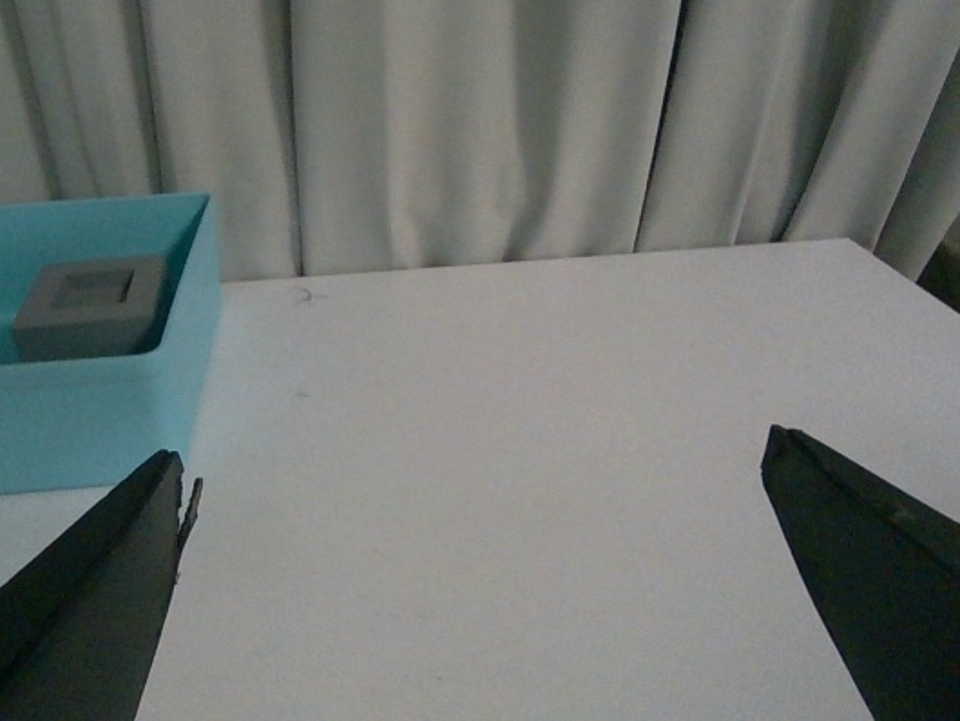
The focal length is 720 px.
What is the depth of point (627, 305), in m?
0.638
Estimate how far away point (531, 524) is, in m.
0.432
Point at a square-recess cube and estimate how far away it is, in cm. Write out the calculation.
Pixel: (89, 308)
Endpoints: (19, 314), (160, 303)
Apparent span = sqrt((160 - 19)^2 + (314 - 303)^2) = 141 px
Actual span ≈ 9.2 cm
Depth = focal length * actual span / apparent span = 720 * 9.2 / 141 = 47.0 cm
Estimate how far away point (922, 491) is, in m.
0.447
